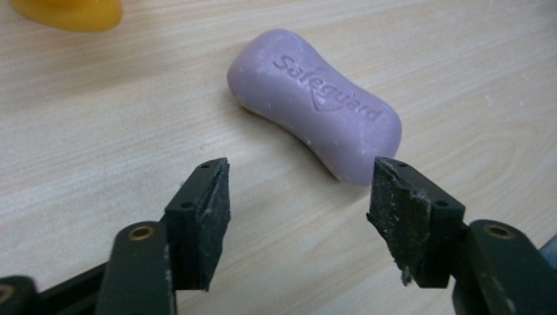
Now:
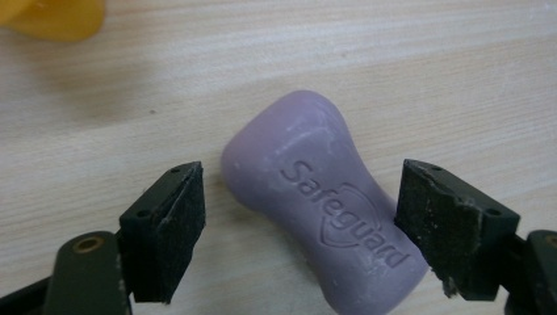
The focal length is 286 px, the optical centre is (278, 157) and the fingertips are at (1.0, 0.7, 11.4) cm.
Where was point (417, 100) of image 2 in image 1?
[354, 45]
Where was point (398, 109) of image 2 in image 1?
[342, 52]
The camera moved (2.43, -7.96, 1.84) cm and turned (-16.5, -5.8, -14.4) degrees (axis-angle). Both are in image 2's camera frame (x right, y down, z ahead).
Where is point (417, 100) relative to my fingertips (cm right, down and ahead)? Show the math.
Same point in image 1: (354, 45)
Lens distortion: small
Without the rotation = (354, 45) rotated by (16.5, 5.8, 14.4) degrees = (445, -39)
Disparity in y = -39 - 100 = -139 px
Pixels from centre = -39 - 157 = -196 px
Depth = (focal length * move down - pixels from centre * move ahead) / disparity = (286 * (-7.96) - (-196) * 1.84) / (-139) = (-2276.56 - (-360.64)) / (-139) = -1915.92 / (-139) = 13.8 cm
Right of the camera = (x - centre x) * depth / focal length = (417 - 278) * 13.8 / 286 = 6.7 cm
Down from the camera = (y - centre y) * depth / focal length = (100 - 157) * 13.8 / 286 = -2.8 cm
Offset = (right, down, depth) - fingertips = (6.7, -2.8, 13.8) - (1.0, 0.7, 11.4) = (5.7, -3.5, 2.4) cm
Would closing now pinch that exact spot? no
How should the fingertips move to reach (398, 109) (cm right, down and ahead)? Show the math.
Same point in image 1: (342, 52)
Lens distortion: small
Without the rotation = (342, 52) rotated by (16.5, 5.8, 14.4) degrees = (427, -32)
Disparity in y = -32 - 109 = -141 px
Pixels from centre = -32 - 157 = -189 px
Depth = (focal length * move down - pixels from centre * move ahead) / disparity = (286 * (-7.96) - (-189) * 1.84) / (-141) = (-2276.56 - (-347.76)) / (-141) = -1928.8 / (-141) = 13.7 cm
Right of the camera = (x - centre x) * depth / focal length = (398 - 278) * 13.7 / 286 = 5.7 cm
Down from the camera = (y - centre y) * depth / focal length = (109 - 157) * 13.7 / 286 = -2.3 cm
Offset = (right, down, depth) - fingertips = (5.7, -2.3, 13.7) - (1.0, 0.7, 11.4) = (4.7, -3.0, 2.3) cm
Would closing now pinch that exact spot? no
